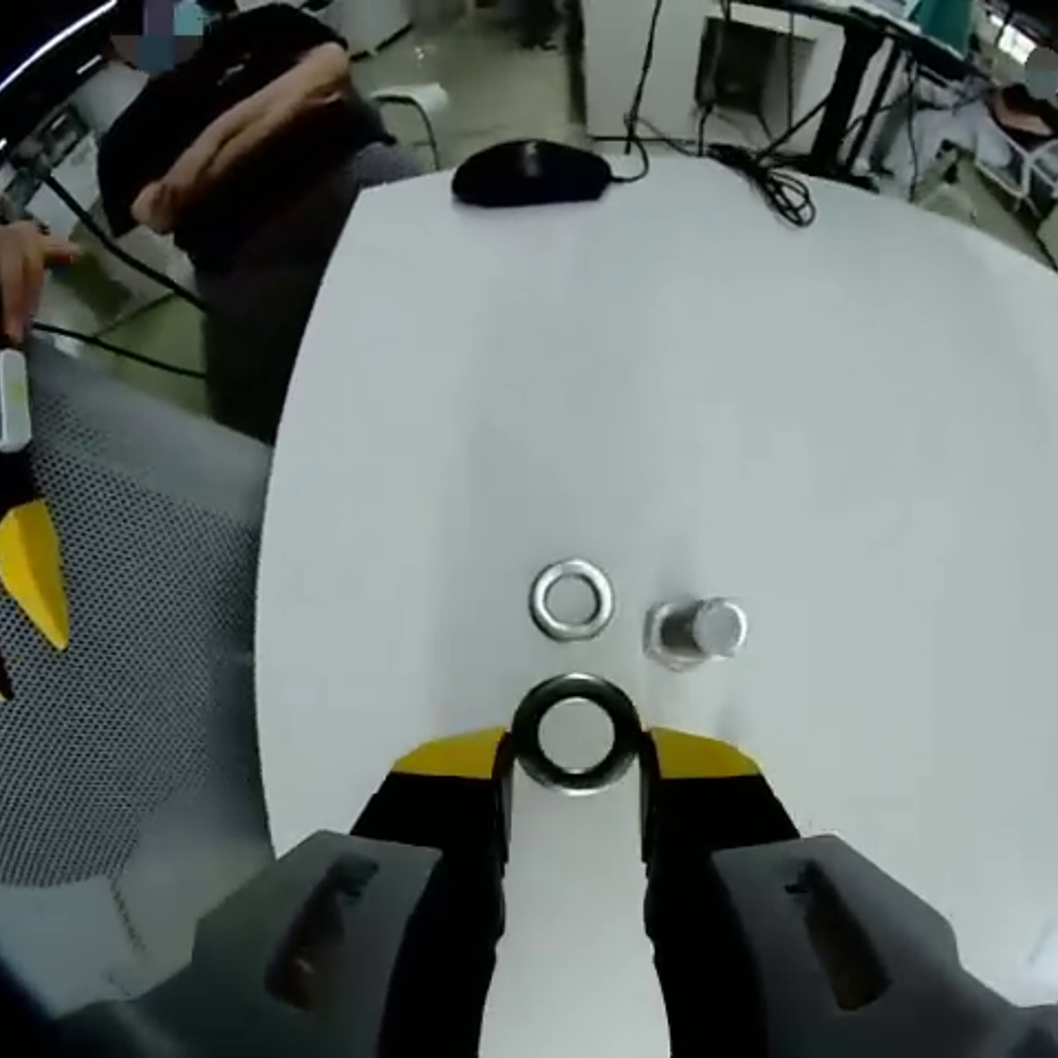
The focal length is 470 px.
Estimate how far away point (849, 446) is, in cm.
21.1
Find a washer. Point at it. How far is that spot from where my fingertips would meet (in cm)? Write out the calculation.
Where the fingertips would meet: at (598, 718), depth ≈ 12.8 cm
Washer: at (563, 571), depth ≈ 20.4 cm
Ahead = object depth - fingertip depth = 20.4 - 12.8 = 7.6 cm
Right of the fingertips ≈ -1.0 cm
Down from the fingertips ≈ -3.6 cm
Straight-line distance = sqrt(ahead^2 + right^2 + down^2) = sqrt(7.6^2 + (-1.0)^2 + (-3.6)^2) = 8.5 cm
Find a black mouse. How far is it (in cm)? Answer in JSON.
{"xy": [523, 170], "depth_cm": 25.0}
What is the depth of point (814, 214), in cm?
24.9
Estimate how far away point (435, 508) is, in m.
0.22
